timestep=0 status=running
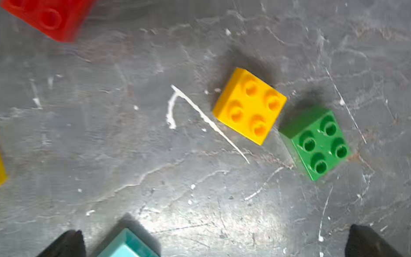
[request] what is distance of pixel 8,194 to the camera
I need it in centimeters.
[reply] Roughly 17.8 centimetres.
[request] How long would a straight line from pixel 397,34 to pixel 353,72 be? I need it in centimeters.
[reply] Approximately 4.2 centimetres.
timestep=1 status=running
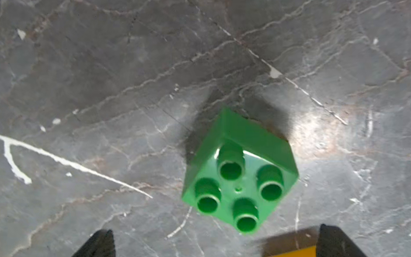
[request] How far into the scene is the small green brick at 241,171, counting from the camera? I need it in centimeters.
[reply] 10.0 centimetres, roughly.
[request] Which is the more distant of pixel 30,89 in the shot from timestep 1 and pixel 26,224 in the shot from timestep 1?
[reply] Pixel 26,224 in the shot from timestep 1 is deeper.
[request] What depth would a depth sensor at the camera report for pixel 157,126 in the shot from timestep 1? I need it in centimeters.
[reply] That's 12.0 centimetres.
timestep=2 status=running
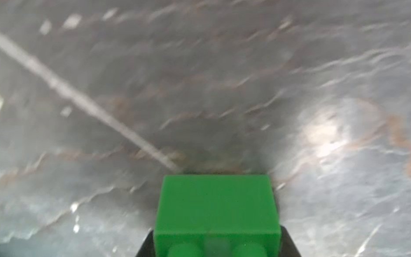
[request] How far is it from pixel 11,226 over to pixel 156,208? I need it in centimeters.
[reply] 5.4 centimetres
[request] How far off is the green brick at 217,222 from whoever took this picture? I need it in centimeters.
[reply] Roughly 7.8 centimetres from the viewpoint.
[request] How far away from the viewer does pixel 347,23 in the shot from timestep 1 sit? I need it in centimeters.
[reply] It's about 9.5 centimetres away.
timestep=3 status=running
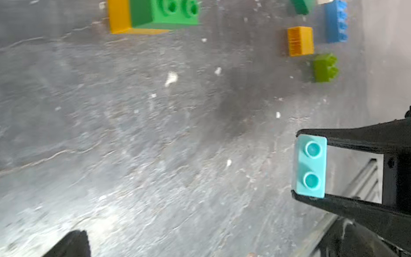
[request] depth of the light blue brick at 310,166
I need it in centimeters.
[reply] Estimated at 17.3 centimetres.
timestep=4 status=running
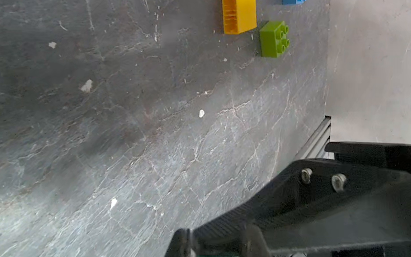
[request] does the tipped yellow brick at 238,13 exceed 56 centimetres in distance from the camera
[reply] no
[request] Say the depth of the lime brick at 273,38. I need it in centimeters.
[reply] About 31.5 centimetres from the camera.
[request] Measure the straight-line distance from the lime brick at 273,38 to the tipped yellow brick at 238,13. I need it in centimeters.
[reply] Approximately 8.2 centimetres.
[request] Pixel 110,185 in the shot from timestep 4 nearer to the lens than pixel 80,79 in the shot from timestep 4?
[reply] no
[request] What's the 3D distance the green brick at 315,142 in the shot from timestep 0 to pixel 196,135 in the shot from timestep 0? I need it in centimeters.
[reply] roughly 7.3 centimetres
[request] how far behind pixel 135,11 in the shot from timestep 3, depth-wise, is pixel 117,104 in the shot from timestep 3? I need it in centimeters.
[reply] About 2.5 centimetres.
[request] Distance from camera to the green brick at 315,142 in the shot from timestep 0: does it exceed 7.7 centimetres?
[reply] yes
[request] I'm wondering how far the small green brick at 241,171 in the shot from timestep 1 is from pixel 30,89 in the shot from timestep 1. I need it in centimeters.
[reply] It comes to 8.6 centimetres.
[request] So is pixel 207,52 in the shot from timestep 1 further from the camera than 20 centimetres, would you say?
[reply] no
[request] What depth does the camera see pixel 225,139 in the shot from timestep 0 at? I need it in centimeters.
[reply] 19.3 centimetres or so.
